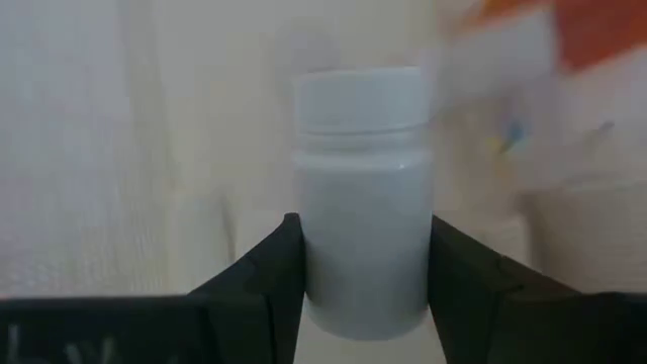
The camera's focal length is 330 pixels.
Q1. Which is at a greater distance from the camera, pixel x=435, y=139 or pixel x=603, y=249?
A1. pixel x=435, y=139

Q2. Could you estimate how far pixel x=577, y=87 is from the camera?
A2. 137 mm

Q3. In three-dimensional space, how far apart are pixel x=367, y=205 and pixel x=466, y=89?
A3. 105 mm

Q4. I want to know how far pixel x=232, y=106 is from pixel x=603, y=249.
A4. 175 mm

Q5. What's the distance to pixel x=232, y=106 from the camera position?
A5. 172 mm

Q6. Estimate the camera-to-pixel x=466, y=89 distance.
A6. 151 mm

